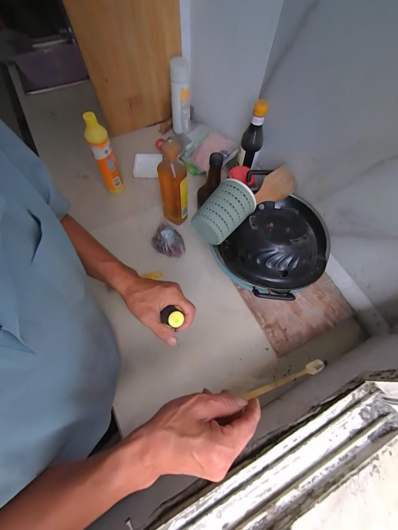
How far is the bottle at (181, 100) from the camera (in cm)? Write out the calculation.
Opposite edges: (178, 56), (182, 133)
Physical size ~ 24.5 cm
Size in pixels = sqrt((182 - 178)**2 + (133 - 56)**2) = 77 px
Focal length ~ 240 px
Depth = focal length * physical size / size in pixels = 240 * 24.5 / 77 = 76.4 cm
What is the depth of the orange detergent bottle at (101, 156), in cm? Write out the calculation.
Opposite edges: (85, 111), (120, 190)
Physical size ~ 23.7 cm
Size in pixels = sqrt((120 - 85)**2 + (190 - 111)**2) = 86 px
Depth = focal length * physical size / size in pixels = 240 * 23.7 / 86 = 66.1 cm
